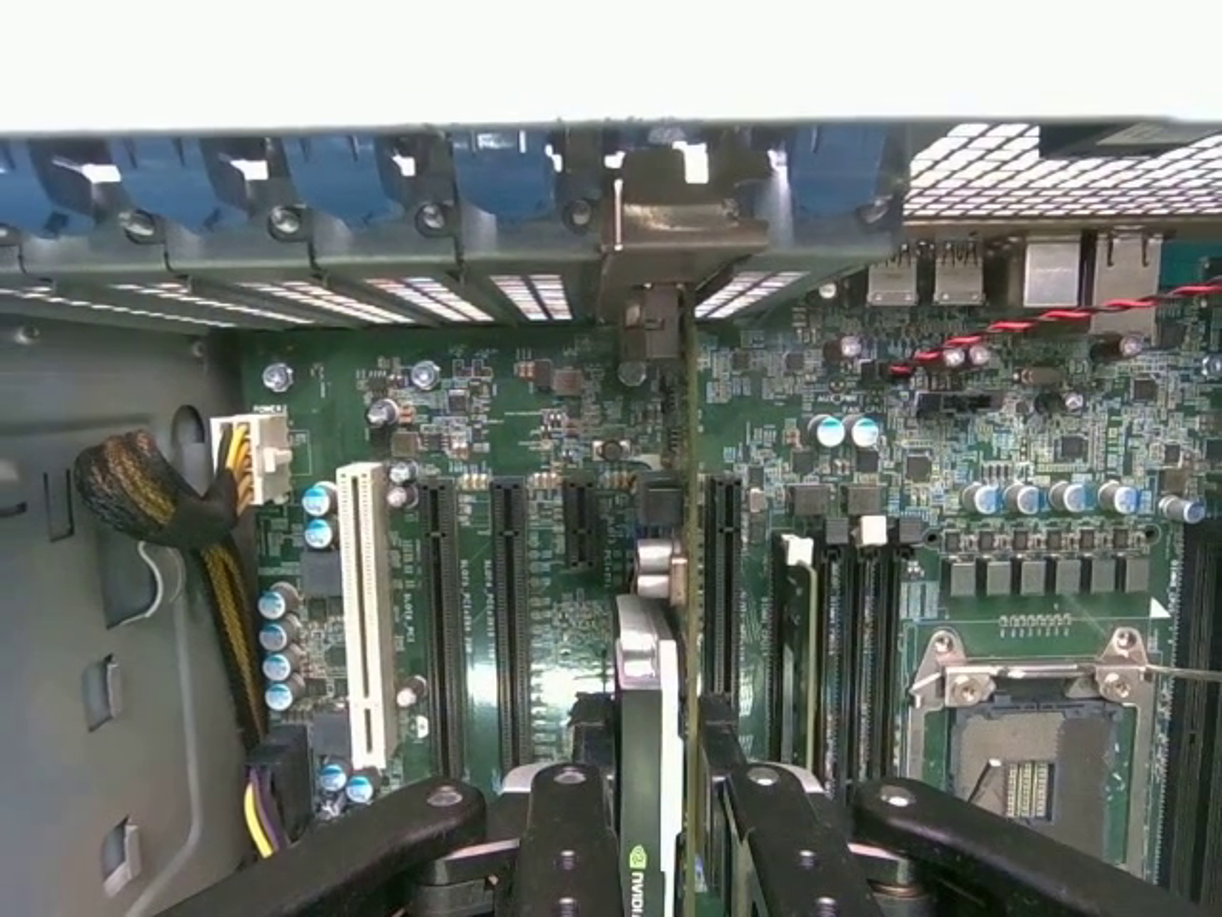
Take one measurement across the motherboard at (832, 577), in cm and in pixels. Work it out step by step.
Real size ≈ 27.6 cm
Edge pixels: (258, 559), (1179, 588)
Size in the image = √((1179 - 258)² + (588 - 559)²) = 921 px
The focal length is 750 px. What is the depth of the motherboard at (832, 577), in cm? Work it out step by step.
Depth = focal length × real size / size in the image = 750 × 27.6 / 921 = 22.5 cm
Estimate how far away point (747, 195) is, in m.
0.104
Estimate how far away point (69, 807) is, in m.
0.153
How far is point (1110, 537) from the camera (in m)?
0.223
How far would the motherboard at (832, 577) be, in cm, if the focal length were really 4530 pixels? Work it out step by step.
Depth = focal length × real size / size in the image = 4530 × 27.6 / 921 = 135.8 cm
